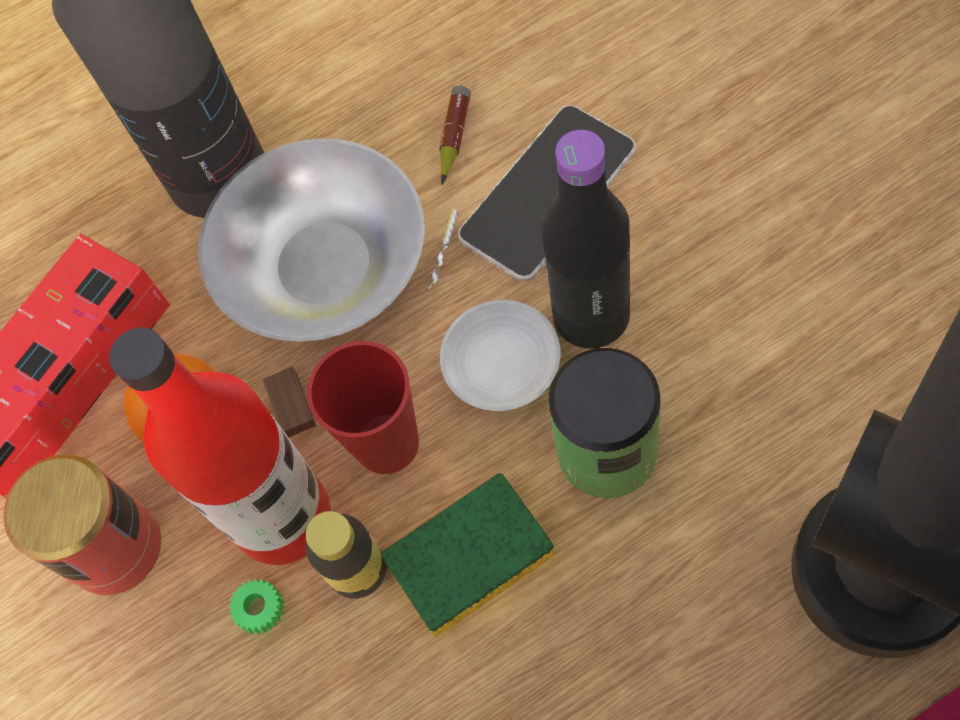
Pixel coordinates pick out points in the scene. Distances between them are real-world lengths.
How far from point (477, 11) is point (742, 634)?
58.0cm

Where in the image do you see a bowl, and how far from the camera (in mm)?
(311,240), 1030 mm

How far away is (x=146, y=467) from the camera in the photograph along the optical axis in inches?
38.19

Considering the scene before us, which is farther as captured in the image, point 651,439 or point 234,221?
point 234,221

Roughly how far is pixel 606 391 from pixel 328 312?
0.27 meters

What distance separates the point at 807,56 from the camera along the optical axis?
1.05m

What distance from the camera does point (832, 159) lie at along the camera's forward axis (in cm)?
101.1

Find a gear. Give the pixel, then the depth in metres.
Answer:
(245,601), 0.907 metres

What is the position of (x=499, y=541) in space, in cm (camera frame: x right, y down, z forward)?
(1.4, 12.8, 89.0)

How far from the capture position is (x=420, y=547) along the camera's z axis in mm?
895

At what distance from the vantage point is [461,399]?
964 mm

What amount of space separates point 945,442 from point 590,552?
34.2 cm

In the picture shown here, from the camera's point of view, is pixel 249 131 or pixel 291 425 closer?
pixel 291 425

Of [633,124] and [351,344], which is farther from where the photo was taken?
[633,124]

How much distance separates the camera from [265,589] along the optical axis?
2.972ft

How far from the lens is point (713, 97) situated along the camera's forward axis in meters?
1.05

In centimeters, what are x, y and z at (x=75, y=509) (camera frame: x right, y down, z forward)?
(-27.0, 10.0, 84.3)

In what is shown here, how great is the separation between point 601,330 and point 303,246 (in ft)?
0.85

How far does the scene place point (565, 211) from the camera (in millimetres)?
816
